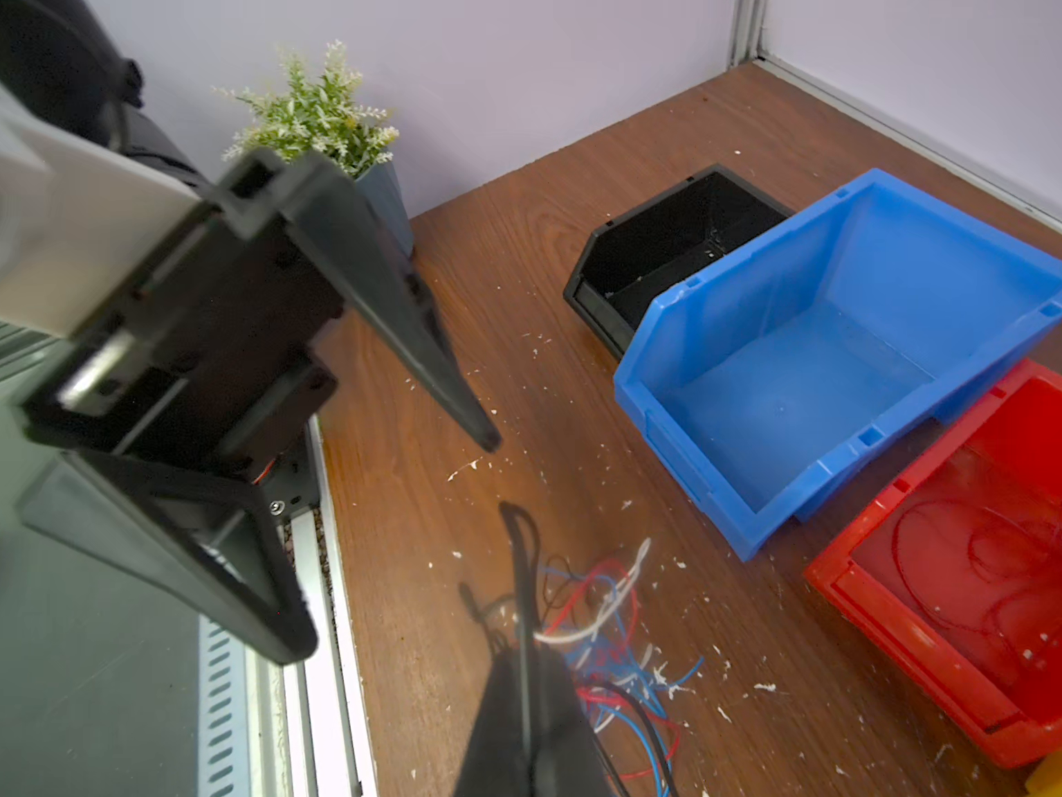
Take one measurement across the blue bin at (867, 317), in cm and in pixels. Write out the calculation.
Physical size ~ 16.3 cm
Opposite edges: (779, 225), (916, 424)
Apparent size = sqrt((916 - 779)**2 + (424 - 225)**2) = 242 px
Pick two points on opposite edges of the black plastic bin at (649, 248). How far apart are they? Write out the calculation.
Physical size ~ 18.9 cm
Opposite edges: (581, 316), (742, 180)
Apparent size = sqrt((742 - 581)**2 + (316 - 180)**2) = 211 px
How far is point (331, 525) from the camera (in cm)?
42.3
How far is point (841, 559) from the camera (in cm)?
28.4
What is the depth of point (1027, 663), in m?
0.277
